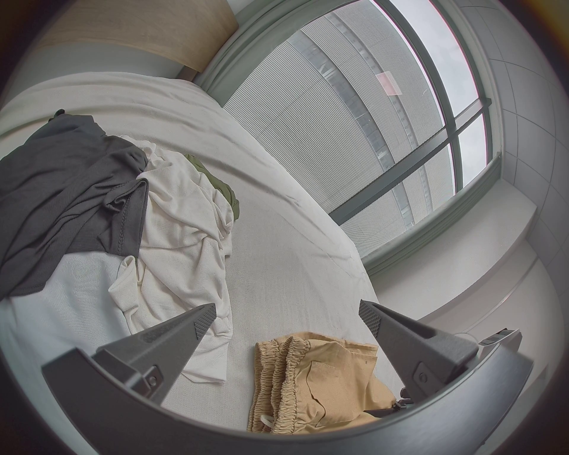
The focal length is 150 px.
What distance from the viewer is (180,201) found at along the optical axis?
0.169 m

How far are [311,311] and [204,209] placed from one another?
0.314 meters

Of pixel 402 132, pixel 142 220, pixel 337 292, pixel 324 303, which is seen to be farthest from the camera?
pixel 402 132

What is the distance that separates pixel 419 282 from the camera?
1402mm

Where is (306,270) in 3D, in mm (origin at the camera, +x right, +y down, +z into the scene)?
(63, 120, 426)

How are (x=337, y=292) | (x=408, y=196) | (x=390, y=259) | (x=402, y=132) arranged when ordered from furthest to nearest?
(x=390, y=259), (x=408, y=196), (x=402, y=132), (x=337, y=292)

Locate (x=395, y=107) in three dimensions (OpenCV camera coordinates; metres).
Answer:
(0.880, -0.953, 0.840)

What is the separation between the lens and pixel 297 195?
85.0cm

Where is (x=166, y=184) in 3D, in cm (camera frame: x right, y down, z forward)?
(-15.1, -5.5, 16.2)

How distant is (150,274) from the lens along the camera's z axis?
11.8 cm

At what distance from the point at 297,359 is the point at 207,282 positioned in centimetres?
14.9

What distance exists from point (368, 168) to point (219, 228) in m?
1.408

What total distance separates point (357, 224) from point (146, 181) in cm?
161.0

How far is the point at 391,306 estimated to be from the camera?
4.939 ft

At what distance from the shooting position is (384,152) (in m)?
1.124

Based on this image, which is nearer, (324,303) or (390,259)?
(324,303)

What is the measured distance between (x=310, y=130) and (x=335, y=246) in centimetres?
85.0

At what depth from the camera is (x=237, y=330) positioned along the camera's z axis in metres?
0.186

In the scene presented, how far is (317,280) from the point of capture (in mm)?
445

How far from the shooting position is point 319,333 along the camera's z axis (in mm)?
306

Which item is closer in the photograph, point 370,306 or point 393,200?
point 370,306

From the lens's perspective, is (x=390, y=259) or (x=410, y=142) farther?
(x=390, y=259)

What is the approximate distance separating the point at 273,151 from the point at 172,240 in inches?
43.95
